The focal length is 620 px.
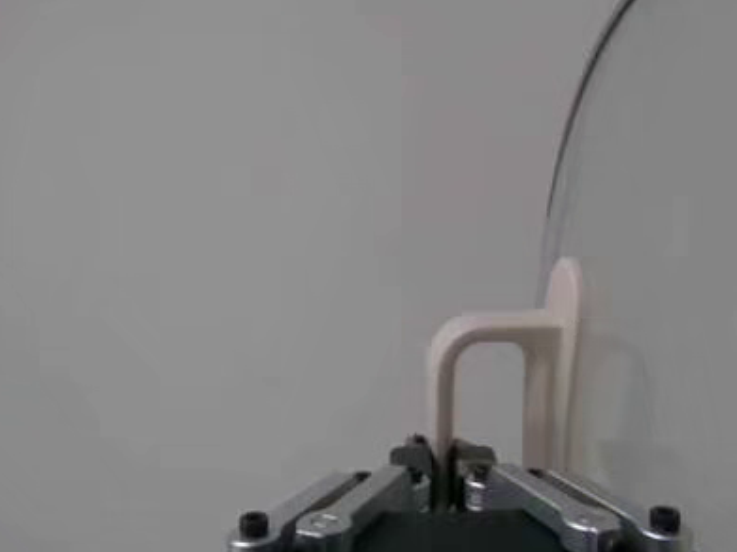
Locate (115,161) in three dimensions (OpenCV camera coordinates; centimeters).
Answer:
(-21.4, -9.7, 54.6)

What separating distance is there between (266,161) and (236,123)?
39 millimetres

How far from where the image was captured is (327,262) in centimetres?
52.8

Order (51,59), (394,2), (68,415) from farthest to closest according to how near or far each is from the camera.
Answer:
(68,415) > (51,59) > (394,2)

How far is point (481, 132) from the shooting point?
495 millimetres

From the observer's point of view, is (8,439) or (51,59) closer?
(51,59)

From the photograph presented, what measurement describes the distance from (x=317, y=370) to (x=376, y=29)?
0.932 feet

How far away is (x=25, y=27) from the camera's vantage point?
0.545m

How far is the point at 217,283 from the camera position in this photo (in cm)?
54.5

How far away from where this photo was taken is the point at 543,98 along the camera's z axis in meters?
0.485

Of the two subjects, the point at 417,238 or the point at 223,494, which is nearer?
the point at 417,238

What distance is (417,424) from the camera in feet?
1.755

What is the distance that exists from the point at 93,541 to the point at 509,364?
433 mm

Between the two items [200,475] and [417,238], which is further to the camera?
[200,475]

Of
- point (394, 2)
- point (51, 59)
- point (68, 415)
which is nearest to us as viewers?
point (394, 2)

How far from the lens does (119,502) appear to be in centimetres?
58.8

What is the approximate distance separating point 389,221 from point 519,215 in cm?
10.6

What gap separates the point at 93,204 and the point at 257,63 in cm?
18.9

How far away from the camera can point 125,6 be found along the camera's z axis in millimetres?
529

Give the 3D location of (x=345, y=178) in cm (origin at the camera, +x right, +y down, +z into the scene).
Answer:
(-1.8, -8.0, 51.7)

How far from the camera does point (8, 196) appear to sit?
1.865 feet

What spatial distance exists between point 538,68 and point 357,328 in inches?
10.04

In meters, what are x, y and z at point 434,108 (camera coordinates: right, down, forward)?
(0.053, -0.133, 0.498)
